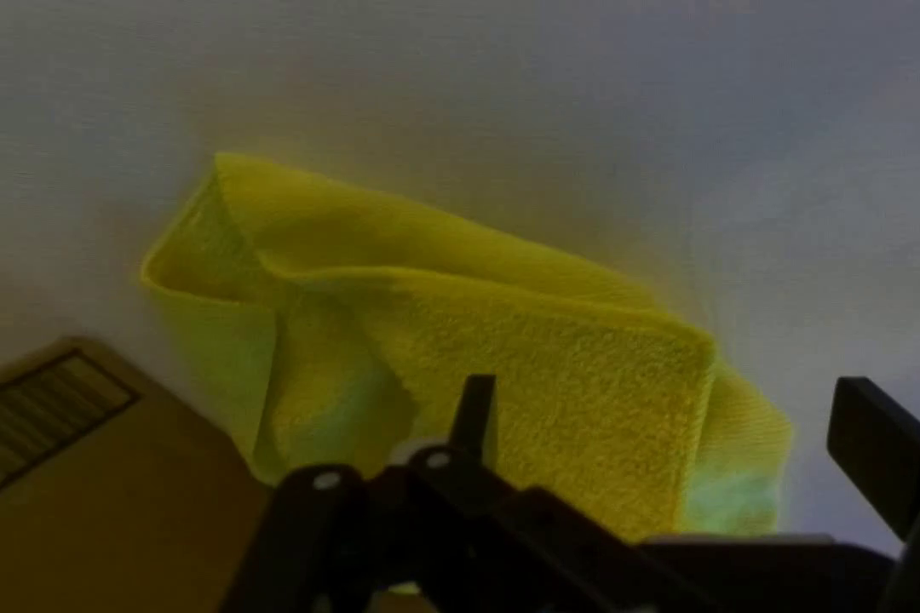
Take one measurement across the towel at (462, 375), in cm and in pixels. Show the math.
True span ≈ 26.4 cm
Edge pixels: (150, 290), (784, 463)
Span in the image = √((784 - 150)² + (463 - 290)²) = 657 px
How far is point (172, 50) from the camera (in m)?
0.242
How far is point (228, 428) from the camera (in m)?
0.285
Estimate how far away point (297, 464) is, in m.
0.285
